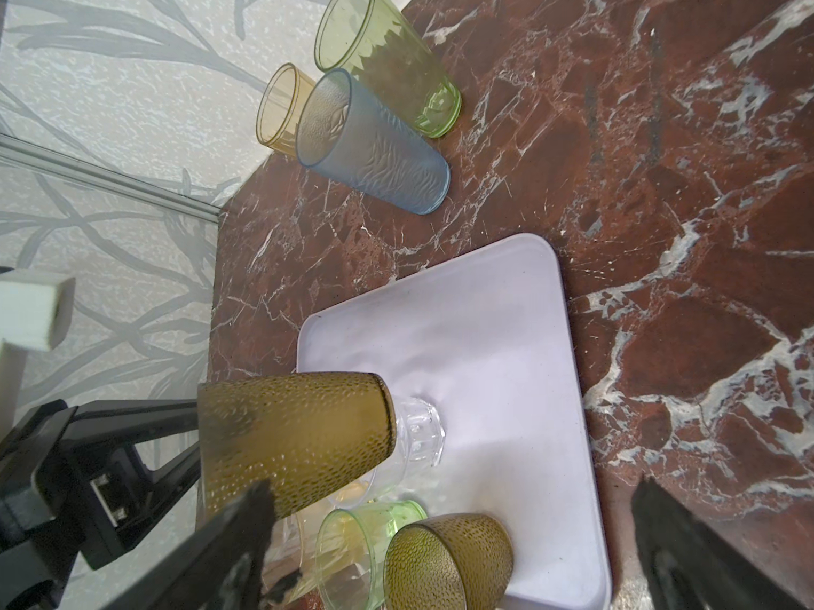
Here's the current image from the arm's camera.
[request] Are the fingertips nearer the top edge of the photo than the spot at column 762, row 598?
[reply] yes
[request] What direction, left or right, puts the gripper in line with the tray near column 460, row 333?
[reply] right
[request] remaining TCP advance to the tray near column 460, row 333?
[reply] 234 millimetres
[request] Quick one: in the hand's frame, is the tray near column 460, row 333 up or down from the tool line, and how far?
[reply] 103 millimetres down
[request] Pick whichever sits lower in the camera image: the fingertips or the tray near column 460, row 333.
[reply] the fingertips
